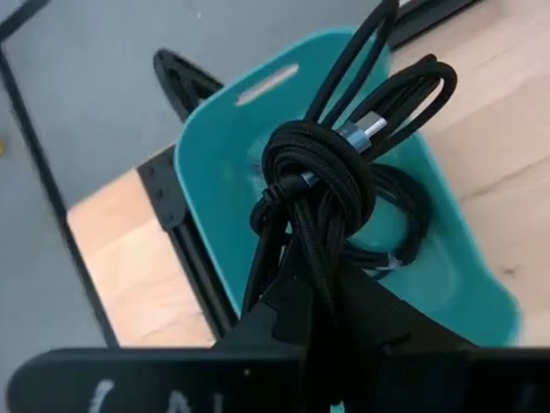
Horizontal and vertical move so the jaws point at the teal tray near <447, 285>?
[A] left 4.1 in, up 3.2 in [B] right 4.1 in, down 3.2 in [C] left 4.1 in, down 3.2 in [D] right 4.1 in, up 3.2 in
[B]
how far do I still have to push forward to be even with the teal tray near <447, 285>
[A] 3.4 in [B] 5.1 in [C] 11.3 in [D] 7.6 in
[B]
